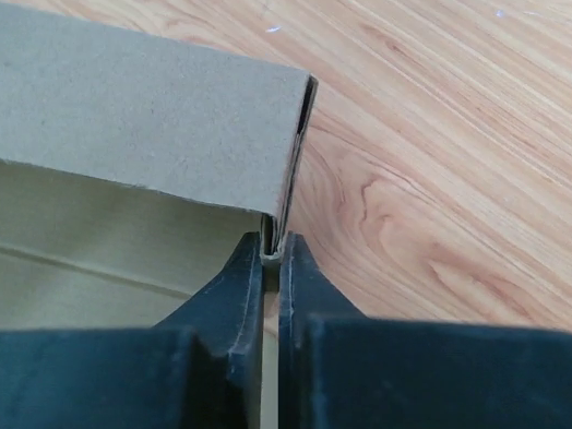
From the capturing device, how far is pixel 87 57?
4.77 inches

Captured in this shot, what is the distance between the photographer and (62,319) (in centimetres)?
18.4

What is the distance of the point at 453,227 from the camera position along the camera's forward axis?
215 millimetres

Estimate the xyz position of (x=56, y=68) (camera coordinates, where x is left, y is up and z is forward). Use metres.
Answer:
(0.061, 0.039, 0.119)

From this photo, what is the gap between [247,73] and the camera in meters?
0.12

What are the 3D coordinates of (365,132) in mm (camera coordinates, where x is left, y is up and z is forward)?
(-38, 39, 224)

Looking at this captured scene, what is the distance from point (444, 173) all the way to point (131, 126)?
0.16 metres

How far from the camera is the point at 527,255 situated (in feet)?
0.70

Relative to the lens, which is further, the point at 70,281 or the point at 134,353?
the point at 70,281

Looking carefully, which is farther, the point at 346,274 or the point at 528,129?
the point at 528,129

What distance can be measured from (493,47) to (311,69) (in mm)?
100

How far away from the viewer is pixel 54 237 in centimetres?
19.2

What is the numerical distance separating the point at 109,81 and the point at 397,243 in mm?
140

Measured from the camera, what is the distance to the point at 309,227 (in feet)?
0.68

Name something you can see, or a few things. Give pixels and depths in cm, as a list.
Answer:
- box floor (8,283): 18.5 cm
- paper box wall (51,107): 11.6 cm

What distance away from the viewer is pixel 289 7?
0.24 meters

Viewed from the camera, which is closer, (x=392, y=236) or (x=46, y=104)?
(x=46, y=104)

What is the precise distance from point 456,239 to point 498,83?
0.09m
